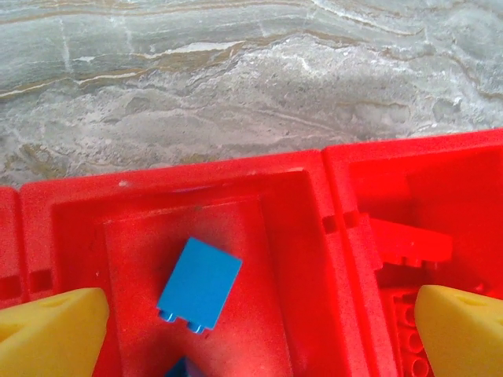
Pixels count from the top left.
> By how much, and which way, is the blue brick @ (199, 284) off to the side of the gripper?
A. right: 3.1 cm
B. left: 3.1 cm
B.
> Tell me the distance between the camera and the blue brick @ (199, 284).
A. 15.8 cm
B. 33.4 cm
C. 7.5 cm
A.
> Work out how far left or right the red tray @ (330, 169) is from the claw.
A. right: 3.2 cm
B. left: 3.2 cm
A.
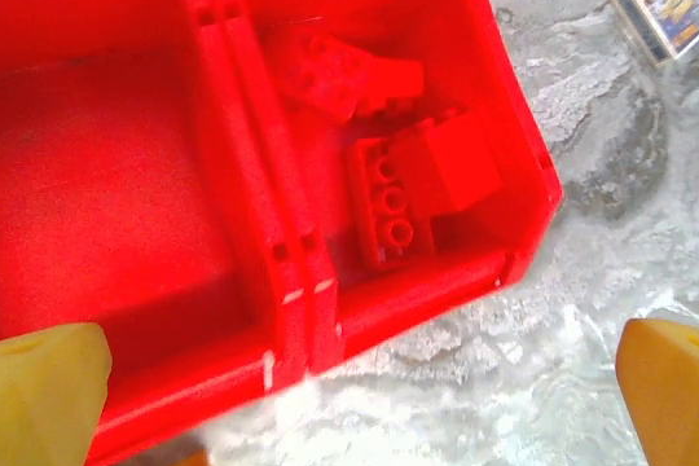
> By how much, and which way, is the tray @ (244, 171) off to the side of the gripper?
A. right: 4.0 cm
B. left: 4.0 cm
B.
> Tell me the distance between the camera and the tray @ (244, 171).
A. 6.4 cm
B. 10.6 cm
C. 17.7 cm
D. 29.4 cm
C.
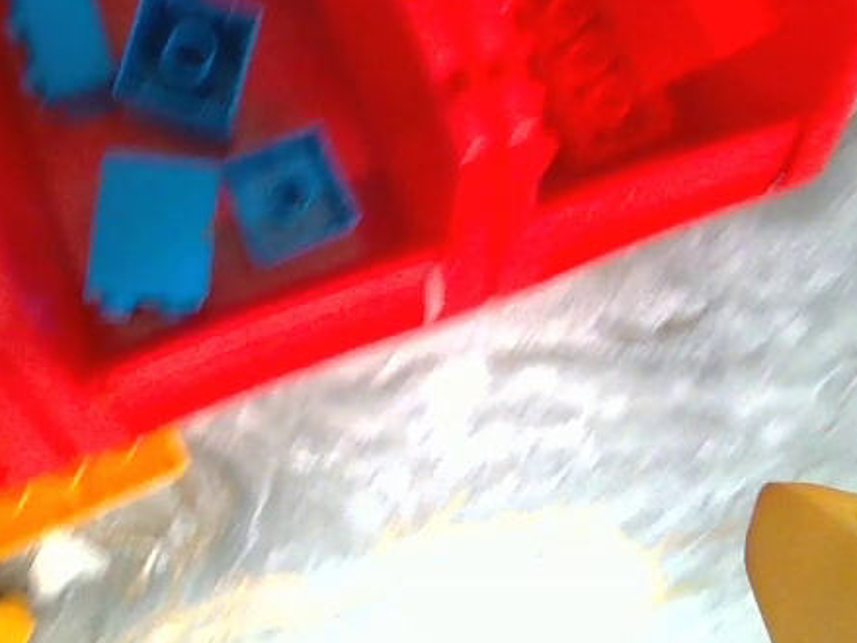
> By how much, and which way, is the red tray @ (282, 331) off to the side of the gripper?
left: 2.0 cm
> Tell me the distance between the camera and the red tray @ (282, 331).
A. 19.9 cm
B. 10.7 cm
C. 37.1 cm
A.
